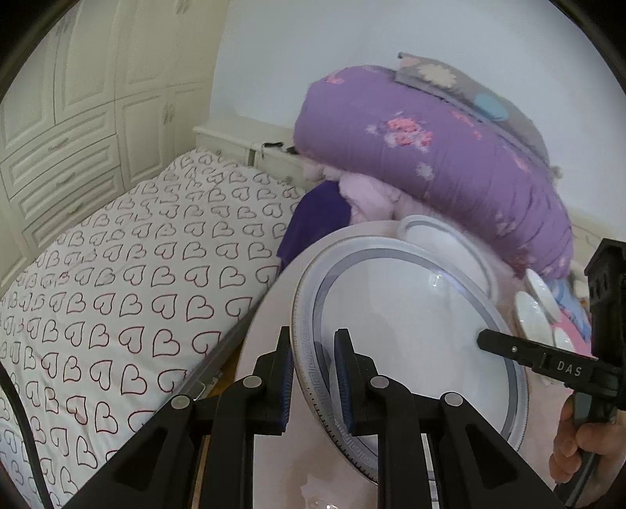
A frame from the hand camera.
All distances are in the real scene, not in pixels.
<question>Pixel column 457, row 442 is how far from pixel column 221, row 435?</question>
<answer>6.2 cm.</answer>
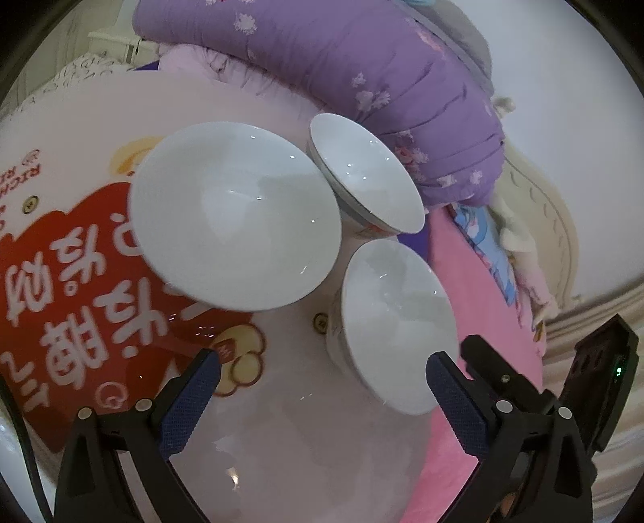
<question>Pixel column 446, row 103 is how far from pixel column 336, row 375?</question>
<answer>51.2 cm.</answer>
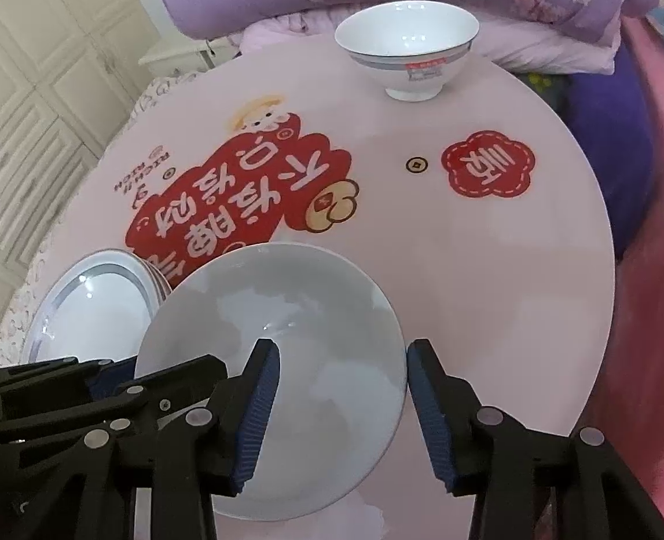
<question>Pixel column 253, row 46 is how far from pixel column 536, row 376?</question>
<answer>77.5 cm.</answer>
